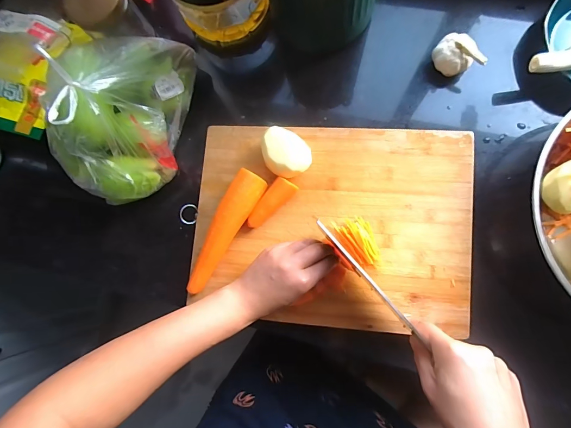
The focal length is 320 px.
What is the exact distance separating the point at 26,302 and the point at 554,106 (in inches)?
43.07

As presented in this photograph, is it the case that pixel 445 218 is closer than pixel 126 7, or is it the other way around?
pixel 445 218

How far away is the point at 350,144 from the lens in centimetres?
44.9

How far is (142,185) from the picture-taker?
0.444m

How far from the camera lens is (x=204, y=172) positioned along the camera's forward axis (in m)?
0.470

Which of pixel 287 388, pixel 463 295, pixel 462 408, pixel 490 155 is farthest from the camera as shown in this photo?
pixel 287 388

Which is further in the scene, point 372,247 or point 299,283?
point 372,247

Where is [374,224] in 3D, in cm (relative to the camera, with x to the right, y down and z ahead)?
(12.0, 1.3, 43.0)

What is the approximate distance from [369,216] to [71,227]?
46.2 centimetres

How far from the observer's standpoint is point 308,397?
20.37 inches

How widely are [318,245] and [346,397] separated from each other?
309 mm

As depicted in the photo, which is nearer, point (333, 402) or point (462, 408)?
point (462, 408)

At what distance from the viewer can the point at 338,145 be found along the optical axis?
1.477 ft

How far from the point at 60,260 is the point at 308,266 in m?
0.391

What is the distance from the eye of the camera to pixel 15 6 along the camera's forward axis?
520 mm

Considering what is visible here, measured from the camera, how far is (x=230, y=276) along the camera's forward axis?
0.450 metres

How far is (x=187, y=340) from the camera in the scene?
32.9 cm

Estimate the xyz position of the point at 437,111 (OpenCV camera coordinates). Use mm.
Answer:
(221, -150, 465)

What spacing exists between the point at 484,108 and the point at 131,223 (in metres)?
0.548

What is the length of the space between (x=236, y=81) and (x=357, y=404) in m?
0.643

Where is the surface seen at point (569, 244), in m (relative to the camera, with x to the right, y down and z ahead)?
(0.371, 0.039, 0.418)

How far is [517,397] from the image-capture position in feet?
0.928

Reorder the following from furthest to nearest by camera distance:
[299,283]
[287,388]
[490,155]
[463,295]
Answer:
1. [287,388]
2. [490,155]
3. [463,295]
4. [299,283]
